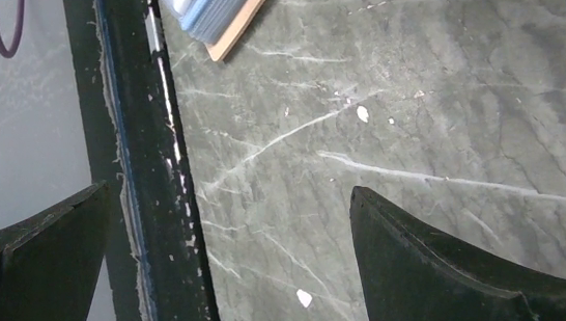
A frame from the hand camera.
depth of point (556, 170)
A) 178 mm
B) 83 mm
A) 178 mm

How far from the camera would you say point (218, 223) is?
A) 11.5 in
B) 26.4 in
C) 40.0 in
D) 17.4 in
A) 11.5 in

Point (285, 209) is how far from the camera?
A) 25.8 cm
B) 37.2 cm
A) 25.8 cm

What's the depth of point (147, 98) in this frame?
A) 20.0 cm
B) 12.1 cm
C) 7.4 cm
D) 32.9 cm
D) 32.9 cm

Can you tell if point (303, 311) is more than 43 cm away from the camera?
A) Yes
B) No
B) No

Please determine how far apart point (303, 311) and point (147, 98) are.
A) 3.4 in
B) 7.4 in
B) 7.4 in

